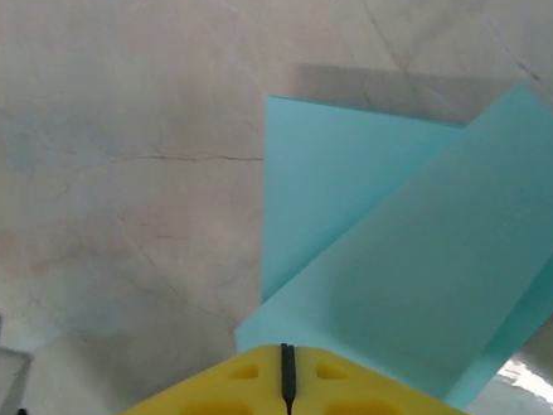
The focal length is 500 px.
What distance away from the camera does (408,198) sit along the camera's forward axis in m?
0.099

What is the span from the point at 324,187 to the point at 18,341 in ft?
0.853

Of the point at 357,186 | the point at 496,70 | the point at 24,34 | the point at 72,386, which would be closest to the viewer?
the point at 496,70

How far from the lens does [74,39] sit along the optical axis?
0.195 m

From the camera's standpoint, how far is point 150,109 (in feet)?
0.552

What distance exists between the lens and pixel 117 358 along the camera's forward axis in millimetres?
216

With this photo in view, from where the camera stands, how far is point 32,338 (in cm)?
28.4

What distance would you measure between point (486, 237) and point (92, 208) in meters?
0.166

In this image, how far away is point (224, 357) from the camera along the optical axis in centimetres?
16.4

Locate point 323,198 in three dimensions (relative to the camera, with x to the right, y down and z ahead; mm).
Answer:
(11, -2, 120)

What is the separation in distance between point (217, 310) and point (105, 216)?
0.071 m

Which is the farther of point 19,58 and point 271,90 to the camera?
point 19,58

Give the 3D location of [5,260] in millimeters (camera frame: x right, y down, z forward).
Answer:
(-159, 31, 293)

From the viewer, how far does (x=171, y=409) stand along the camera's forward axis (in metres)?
0.070

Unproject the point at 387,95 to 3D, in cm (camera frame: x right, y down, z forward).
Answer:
(2.4, -2.5, 10.7)

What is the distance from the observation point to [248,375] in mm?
82

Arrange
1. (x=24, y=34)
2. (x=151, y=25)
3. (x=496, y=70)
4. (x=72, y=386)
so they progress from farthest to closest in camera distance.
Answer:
(x=72, y=386) → (x=24, y=34) → (x=151, y=25) → (x=496, y=70)

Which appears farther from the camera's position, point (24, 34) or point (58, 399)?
point (58, 399)

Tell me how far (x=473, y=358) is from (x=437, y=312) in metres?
0.011

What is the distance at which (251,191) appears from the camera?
0.142m

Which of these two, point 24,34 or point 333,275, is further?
point 24,34
